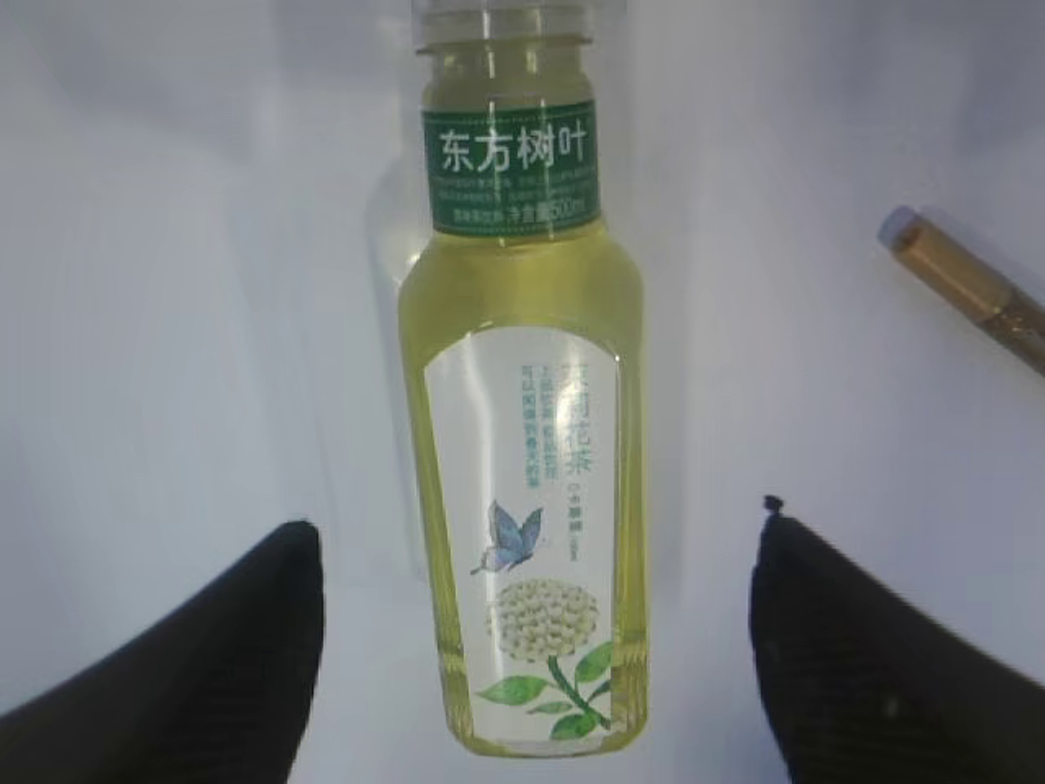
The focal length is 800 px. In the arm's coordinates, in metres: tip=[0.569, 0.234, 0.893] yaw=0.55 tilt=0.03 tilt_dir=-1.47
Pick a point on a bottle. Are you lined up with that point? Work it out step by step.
Bottle: at (520, 301)
Going straight down, the gripper lands at: (539, 392)
Error right in the image ≈ -0.005 m
Error up in the image ≈ 0.020 m
Image right, in the arm's axes = (cos(yaw), sin(yaw)) = (cos(0.55), sin(0.55)) = (0.853, 0.523)
Image up, in the arm's axes = (-sin(yaw), cos(yaw)) = (-0.523, 0.853)
Move = error right × image right + error up × image up = -0.005 × (0.853, 0.523) + 0.020 × (-0.523, 0.853) = (-0.015, 0.014) m
Target = tip + move = (0.569, 0.234) + (-0.015, 0.014) = (0.554, 0.248) m
Length of the move = √((-0.015)² + 0.014²) = 0.021 m
Lined up (within 0.02 m)? 0.021 ≥ 0.02, so no
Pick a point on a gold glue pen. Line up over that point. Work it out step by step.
Gold glue pen: at (964, 278)
Going straight down, the gripper lands at: (539, 392)
Error right in the image ≈ 0.116 m
Error up in the image ≈ 0.012 m
Image right, in the arm's axes = (cos(yaw), sin(yaw)) = (cos(0.55), sin(0.55)) = (0.853, 0.523)
Image up, in the arm's axes = (-sin(yaw), cos(yaw)) = (-0.523, 0.853)
Move = error right × image right + error up × image up = 0.116 × (0.853, 0.523) + 0.012 × (-0.523, 0.853) = (0.093, 0.071) m
Target = tip + move = (0.569, 0.234) + (0.093, 0.071) = (0.662, 0.305) m
Length of the move = √(0.093² + 0.071²) = 0.117 m
Lined up before moving (within 0.02 m)? 0.117 ≥ 0.02, so no
